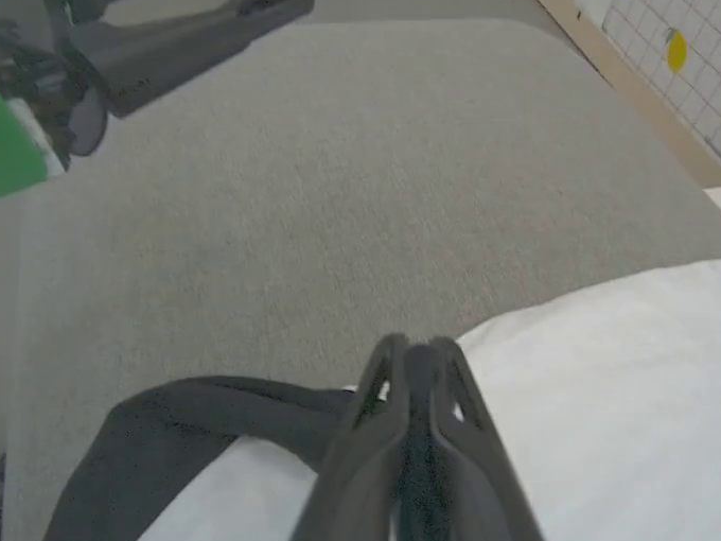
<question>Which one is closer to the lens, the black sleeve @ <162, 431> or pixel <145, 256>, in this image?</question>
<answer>The black sleeve @ <162, 431>.</answer>
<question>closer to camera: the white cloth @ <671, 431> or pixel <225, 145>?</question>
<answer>The white cloth @ <671, 431>.</answer>
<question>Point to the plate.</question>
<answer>No plate in this image.</answer>
